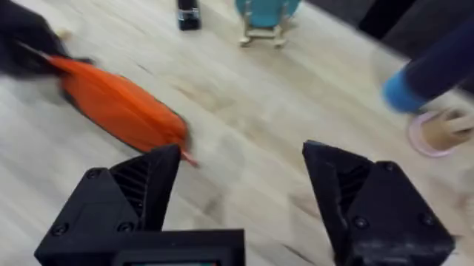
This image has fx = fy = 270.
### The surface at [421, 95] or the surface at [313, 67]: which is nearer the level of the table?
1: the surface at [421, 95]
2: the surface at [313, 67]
2: the surface at [313, 67]

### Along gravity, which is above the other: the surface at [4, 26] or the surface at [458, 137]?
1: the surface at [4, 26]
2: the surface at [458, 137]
1: the surface at [4, 26]

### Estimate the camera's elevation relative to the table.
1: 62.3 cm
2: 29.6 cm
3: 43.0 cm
3: 43.0 cm

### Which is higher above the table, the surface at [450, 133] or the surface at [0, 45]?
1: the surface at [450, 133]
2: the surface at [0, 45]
2: the surface at [0, 45]

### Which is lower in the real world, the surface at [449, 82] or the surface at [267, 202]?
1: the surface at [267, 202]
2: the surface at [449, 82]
1: the surface at [267, 202]

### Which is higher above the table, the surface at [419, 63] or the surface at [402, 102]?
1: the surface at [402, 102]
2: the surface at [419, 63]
2: the surface at [419, 63]

